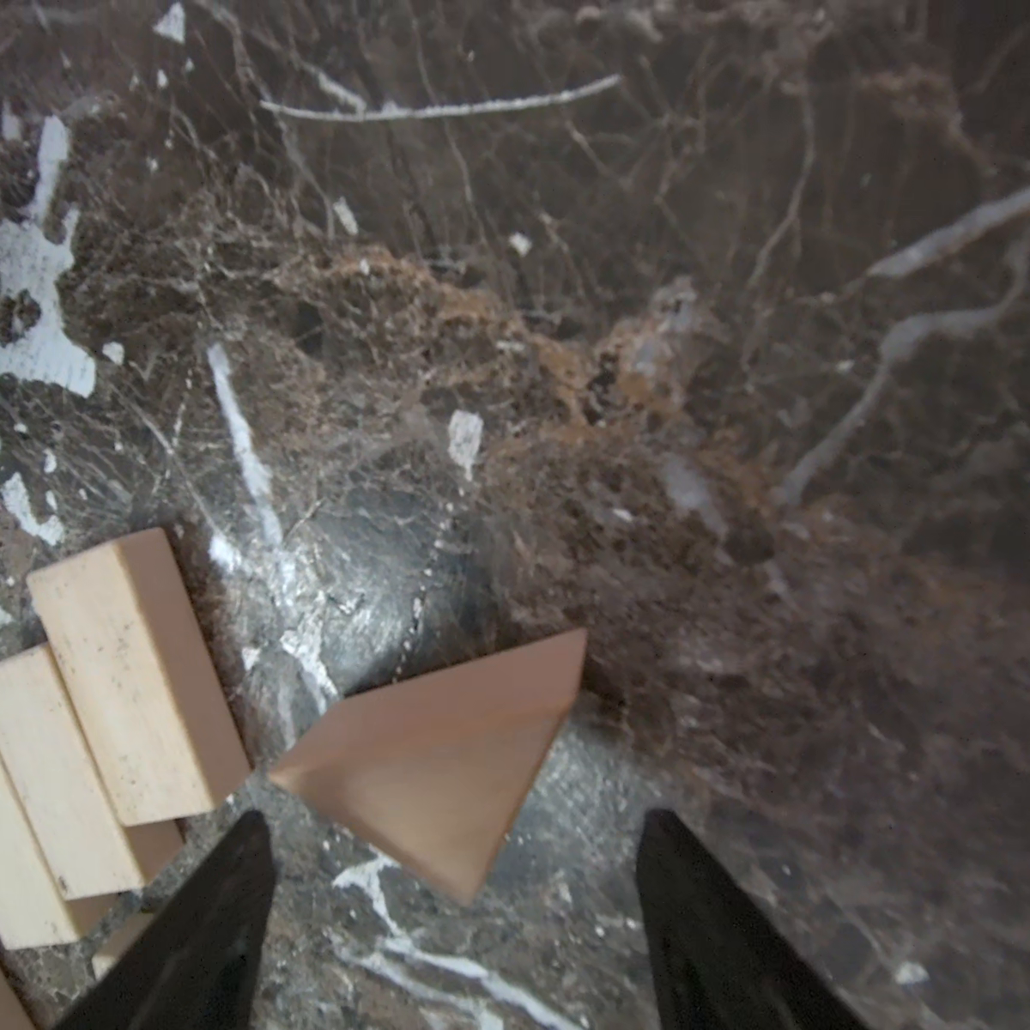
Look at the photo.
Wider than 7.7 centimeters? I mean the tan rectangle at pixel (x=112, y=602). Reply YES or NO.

NO

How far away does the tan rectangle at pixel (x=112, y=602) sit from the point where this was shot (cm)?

Its depth is about 12.5 centimeters.

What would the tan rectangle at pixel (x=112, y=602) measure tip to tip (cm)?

About 5.9 centimeters.

